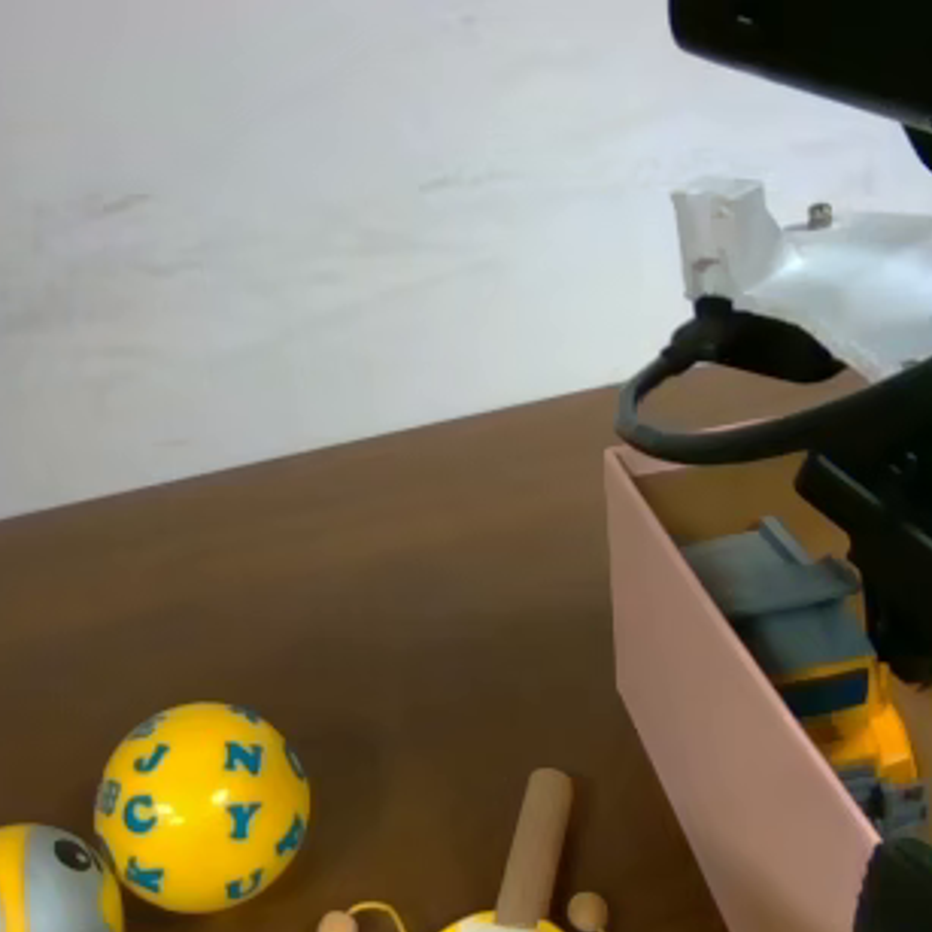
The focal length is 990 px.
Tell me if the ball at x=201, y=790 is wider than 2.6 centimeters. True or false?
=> True.
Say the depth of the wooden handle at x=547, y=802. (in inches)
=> 12.3 inches.
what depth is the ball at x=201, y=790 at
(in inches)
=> 11.1 inches.
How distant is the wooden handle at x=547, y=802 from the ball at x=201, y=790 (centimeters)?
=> 10.9 centimeters.
